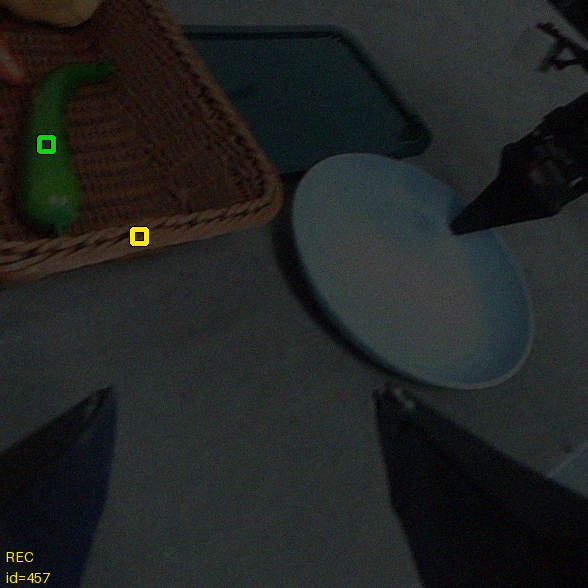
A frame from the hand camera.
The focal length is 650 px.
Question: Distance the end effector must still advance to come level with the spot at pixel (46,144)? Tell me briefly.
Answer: Approx. 0.241 m.

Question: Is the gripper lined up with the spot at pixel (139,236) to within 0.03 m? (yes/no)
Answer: No.

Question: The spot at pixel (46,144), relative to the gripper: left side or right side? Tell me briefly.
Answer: Left, as far as I can tell.

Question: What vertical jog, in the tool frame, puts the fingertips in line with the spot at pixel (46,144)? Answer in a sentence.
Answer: Moving 0.014 m up aligns it.

